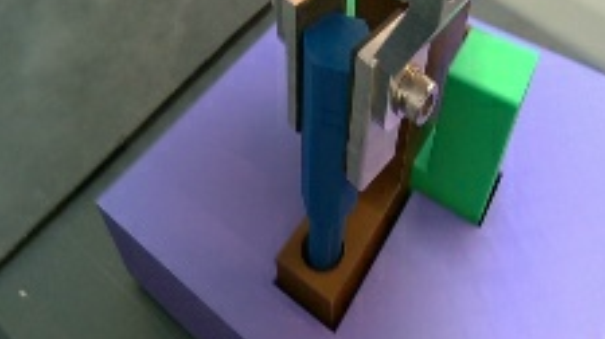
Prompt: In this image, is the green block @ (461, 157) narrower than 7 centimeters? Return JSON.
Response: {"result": true}

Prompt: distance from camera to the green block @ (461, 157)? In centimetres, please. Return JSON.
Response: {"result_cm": 19}

